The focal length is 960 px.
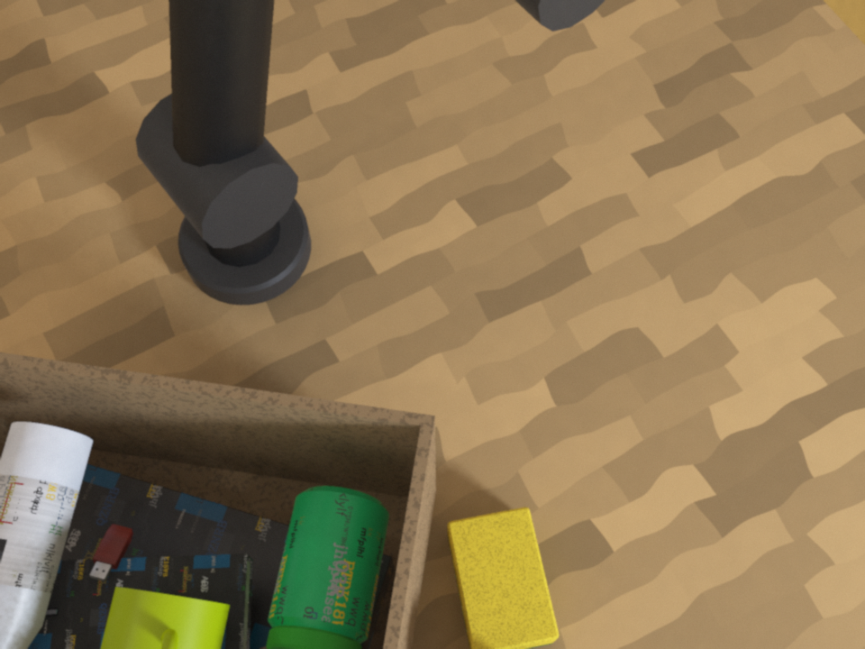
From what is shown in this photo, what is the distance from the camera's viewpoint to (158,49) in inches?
43.96

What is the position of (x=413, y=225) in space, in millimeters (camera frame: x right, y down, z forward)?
(-21, -104, 1017)

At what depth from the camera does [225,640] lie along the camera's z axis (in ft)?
2.332

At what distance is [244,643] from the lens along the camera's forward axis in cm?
72.6

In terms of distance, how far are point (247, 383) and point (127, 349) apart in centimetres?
12.8

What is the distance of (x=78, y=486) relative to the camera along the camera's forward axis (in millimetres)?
724

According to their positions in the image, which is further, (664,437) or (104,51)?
(104,51)

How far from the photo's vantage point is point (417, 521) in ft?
2.183

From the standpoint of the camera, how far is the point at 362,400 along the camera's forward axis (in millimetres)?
936

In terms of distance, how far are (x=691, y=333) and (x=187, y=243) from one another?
51.5 centimetres

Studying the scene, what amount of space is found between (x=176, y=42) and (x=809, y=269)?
661 millimetres

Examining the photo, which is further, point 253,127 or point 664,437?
point 664,437

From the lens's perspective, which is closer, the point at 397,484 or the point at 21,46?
the point at 397,484

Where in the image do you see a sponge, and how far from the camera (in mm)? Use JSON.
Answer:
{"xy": [502, 581], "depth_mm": 824}

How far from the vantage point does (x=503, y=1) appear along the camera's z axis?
114.3 centimetres

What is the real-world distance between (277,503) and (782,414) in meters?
0.489

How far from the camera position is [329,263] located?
99.8 cm

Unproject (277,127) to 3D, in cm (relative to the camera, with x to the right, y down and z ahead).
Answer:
(-17.2, -21.9, 107.0)

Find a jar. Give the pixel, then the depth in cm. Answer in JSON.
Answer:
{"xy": [328, 571], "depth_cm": 68.0}
